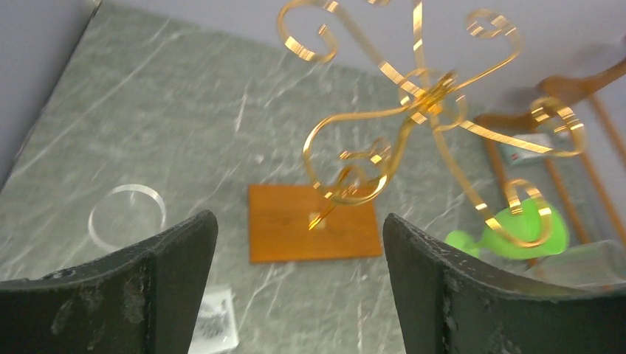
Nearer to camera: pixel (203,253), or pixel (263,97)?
pixel (203,253)
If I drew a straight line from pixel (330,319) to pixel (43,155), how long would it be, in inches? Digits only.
18.4
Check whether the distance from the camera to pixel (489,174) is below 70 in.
Yes.
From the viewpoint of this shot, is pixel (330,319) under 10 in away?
No.
